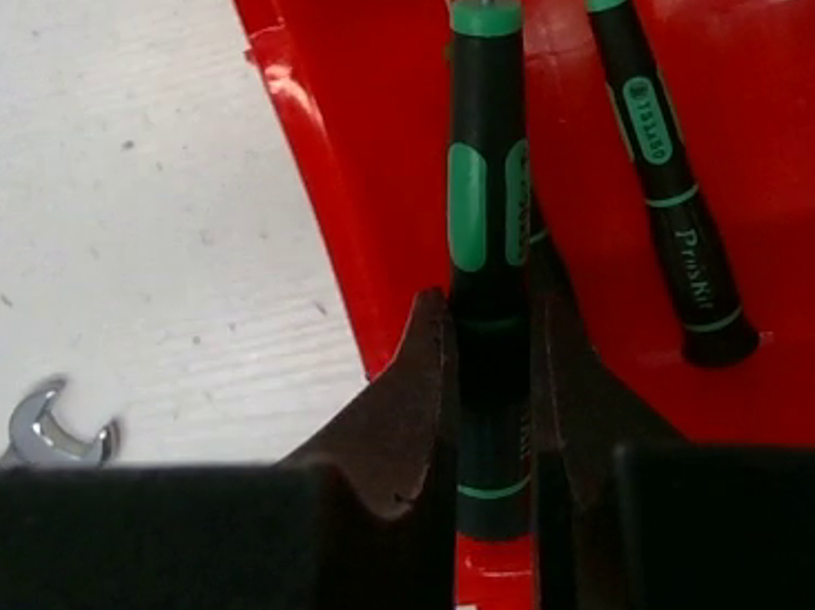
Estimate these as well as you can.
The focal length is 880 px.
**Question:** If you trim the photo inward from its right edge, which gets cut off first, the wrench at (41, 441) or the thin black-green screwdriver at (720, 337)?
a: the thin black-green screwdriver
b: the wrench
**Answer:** a

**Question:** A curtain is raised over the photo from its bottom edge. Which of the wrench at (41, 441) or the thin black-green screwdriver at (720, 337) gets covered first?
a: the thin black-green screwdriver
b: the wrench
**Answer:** b

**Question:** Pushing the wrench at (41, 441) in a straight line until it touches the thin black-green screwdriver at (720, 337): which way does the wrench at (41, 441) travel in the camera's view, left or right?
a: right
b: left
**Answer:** a

